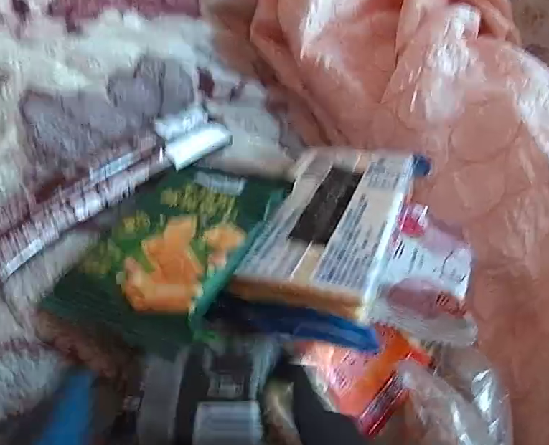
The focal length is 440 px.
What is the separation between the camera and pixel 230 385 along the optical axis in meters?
0.11

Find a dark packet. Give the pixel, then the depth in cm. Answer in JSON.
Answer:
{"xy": [213, 414], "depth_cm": 10.0}

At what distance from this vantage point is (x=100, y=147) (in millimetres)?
172

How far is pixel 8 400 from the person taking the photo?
10.6 cm

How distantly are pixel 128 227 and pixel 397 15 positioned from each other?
0.25m

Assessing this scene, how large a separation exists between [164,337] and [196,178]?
0.08 meters

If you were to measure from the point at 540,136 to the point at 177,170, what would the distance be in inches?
7.15

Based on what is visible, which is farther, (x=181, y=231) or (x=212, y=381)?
(x=181, y=231)

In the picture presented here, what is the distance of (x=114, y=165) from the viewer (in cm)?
16.6

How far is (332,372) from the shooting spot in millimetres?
151

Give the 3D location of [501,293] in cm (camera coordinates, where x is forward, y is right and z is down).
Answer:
(20.0, 11.7, 3.2)

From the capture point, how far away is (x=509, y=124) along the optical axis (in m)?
0.20

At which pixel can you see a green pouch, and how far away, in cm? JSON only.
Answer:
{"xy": [170, 256], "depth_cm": 13.8}

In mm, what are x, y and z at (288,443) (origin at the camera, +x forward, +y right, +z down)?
(98, 5, 53)

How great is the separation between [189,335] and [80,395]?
3.6cm

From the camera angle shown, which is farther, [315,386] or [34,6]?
[34,6]

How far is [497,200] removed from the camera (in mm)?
197

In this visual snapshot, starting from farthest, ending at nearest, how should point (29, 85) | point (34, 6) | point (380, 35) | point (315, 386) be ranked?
1. point (380, 35)
2. point (34, 6)
3. point (29, 85)
4. point (315, 386)

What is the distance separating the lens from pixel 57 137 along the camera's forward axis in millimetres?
164
